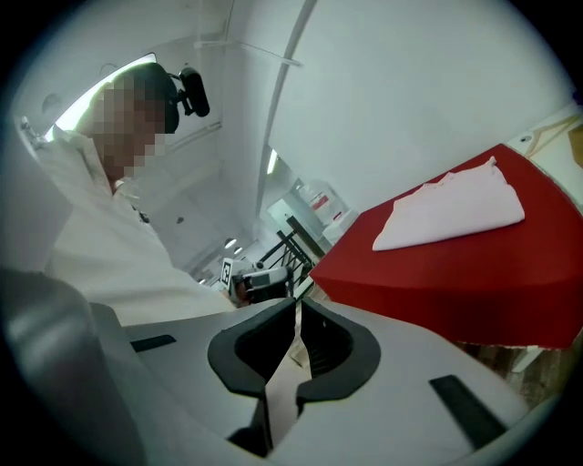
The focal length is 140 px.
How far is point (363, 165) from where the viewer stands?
0.933m

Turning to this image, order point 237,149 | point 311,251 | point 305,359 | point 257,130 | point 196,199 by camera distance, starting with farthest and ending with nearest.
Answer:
point 196,199, point 311,251, point 237,149, point 257,130, point 305,359

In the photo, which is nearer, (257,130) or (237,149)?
(257,130)

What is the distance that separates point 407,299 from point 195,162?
148.18 inches

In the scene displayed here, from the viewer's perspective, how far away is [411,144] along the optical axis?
595mm

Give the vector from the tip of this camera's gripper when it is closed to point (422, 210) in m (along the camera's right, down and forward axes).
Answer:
(0.557, -0.143, 0.374)

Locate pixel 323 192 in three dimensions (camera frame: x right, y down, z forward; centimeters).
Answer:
(24.5, -35.6, 122.9)

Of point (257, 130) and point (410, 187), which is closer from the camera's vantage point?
point (410, 187)

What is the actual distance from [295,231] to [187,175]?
2.861 meters

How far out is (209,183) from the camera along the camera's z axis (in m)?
3.414

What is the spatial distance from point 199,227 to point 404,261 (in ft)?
17.895

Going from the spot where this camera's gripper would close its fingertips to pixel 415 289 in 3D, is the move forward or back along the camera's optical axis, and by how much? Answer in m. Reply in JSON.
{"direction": "forward", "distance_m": 0.169}

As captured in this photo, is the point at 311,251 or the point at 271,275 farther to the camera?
the point at 311,251

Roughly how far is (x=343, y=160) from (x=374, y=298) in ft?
3.365

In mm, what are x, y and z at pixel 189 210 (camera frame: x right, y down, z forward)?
(-3312, -633, 3608)

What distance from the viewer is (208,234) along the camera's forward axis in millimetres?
4783

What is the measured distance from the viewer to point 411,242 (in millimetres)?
410

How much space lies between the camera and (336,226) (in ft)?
3.893

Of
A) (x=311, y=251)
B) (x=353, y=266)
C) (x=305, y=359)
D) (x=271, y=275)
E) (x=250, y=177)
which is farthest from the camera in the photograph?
(x=311, y=251)

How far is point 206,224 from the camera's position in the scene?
14.499 ft

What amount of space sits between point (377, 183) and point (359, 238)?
1.594 feet

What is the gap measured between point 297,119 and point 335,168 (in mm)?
581

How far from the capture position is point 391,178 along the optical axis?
83.8cm

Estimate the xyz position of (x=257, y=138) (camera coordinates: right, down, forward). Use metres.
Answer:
(-0.520, -1.209, 1.567)

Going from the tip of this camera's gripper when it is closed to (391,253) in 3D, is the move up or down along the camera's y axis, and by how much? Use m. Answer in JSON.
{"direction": "down", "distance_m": 0.034}

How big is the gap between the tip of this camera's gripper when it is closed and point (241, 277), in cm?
20.6

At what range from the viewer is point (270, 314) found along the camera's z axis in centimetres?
7.9
